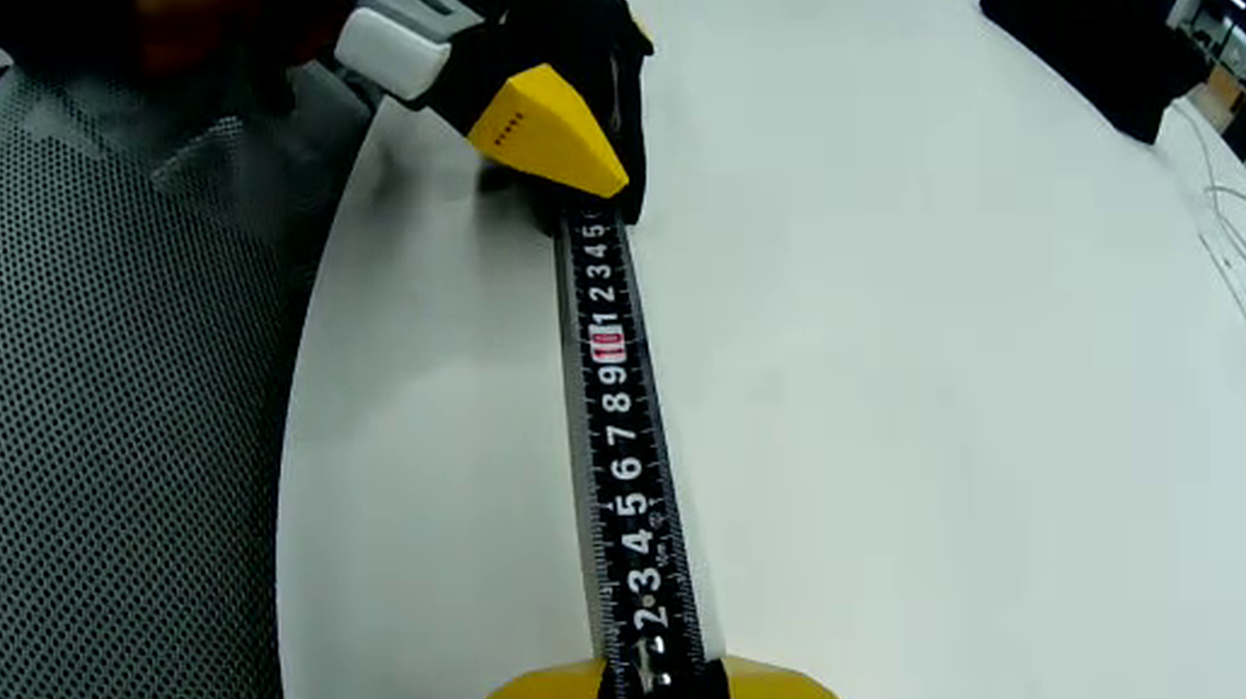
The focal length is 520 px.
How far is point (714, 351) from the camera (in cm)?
16.3
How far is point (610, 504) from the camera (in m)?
0.130
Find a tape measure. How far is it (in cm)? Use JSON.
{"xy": [632, 528], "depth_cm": 12.8}
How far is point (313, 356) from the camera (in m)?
0.170
